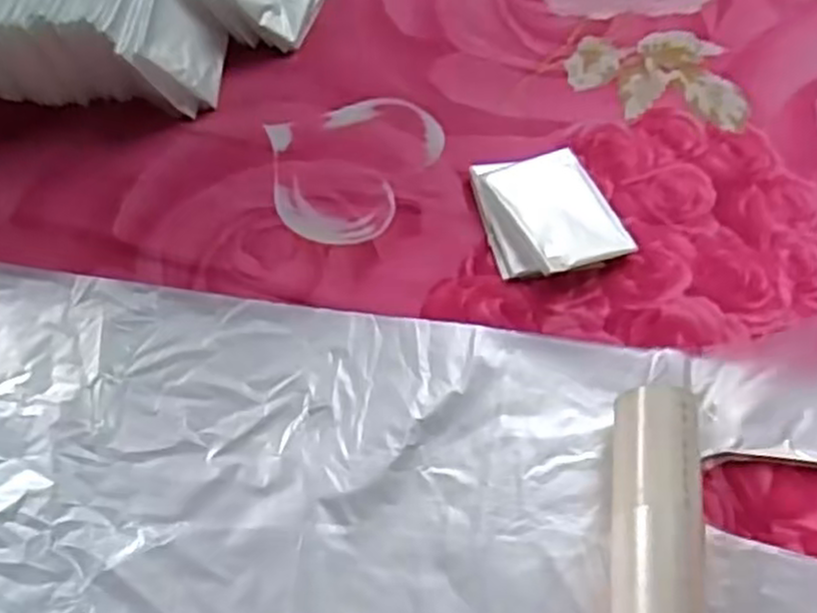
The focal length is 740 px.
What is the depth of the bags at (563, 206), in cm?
44.9
